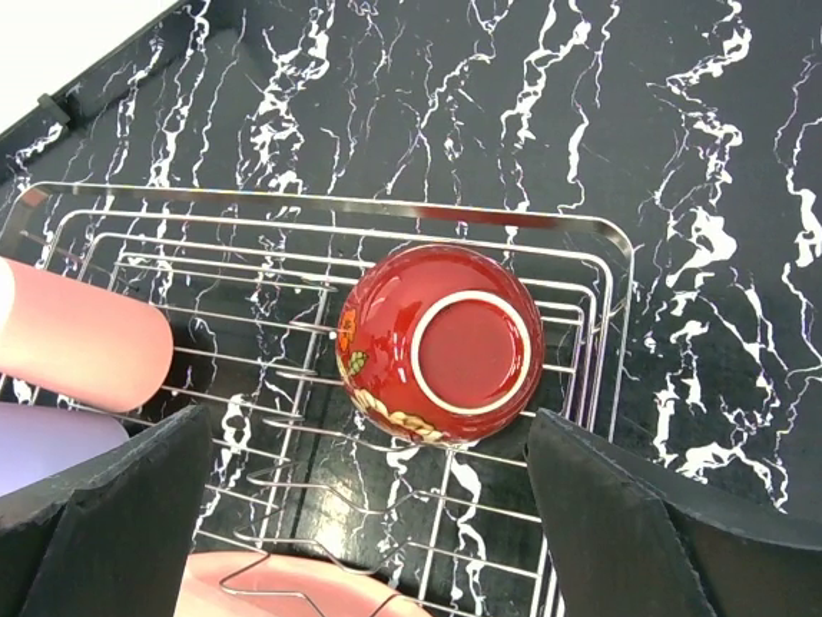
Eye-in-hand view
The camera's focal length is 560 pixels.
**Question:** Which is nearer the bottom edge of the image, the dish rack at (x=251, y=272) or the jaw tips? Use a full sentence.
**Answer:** The jaw tips are nearer the bottom of the image than the dish rack at (x=251, y=272).

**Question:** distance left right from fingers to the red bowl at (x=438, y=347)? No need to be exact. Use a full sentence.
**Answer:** Compared with the fingertips, the red bowl at (x=438, y=347) sits off to the side by 3 centimeters right.

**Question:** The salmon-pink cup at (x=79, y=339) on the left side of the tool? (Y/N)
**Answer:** Y

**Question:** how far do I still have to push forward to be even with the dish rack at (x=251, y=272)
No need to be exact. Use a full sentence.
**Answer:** Along where the gripper points, the separation between its tips and the dish rack at (x=251, y=272) is 26 centimeters.

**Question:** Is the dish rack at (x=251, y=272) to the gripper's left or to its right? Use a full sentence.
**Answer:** From the hand's current position, the dish rack at (x=251, y=272) is to the left.

